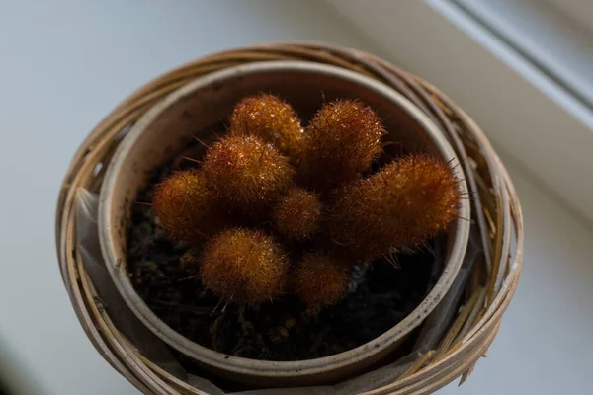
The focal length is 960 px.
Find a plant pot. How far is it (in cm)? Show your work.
Pixel: (200, 123)
Endpoints: (131, 129), (446, 289)
Apparent span = sqrt((446 - 131)^2 + (289 - 129)^2) = 353 px
Actual span ≈ 9.8 cm
Distance = focal length * actual span / apparent span = 960 * 9.8 / 353 = 26.7 cm
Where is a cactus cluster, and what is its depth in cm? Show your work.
Pixel: (301, 200)
Endpoints: (159, 221), (456, 180)
Apparent span = sqrt((456 - 159)^2 + (221 - 180)^2) = 300 px
Actual span ≈ 7.2 cm
Distance = focal length * actual span / apparent span = 960 * 7.2 / 300 = 23.0 cm
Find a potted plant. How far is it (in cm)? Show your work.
Pixel: (280, 216)
Endpoints: (105, 252), (461, 181)
Apparent span = sqrt((461 - 105)^2 + (252 - 181)^2) = 363 px
Actual span ≈ 9.0 cm
Distance = focal length * actual span / apparent span = 960 * 9.0 / 363 = 23.8 cm
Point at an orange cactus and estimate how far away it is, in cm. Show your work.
Pixel: (394, 207)
Endpoints: (331, 237), (455, 178)
Apparent span = sqrt((455 - 331)^2 + (237 - 178)^2) = 137 px
Actual span ≈ 3.1 cm
Distance = focal length * actual span / apparent span = 960 * 3.1 / 137 = 21.7 cm
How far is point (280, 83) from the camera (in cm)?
27.5
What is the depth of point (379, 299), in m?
0.265
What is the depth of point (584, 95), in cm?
29.7
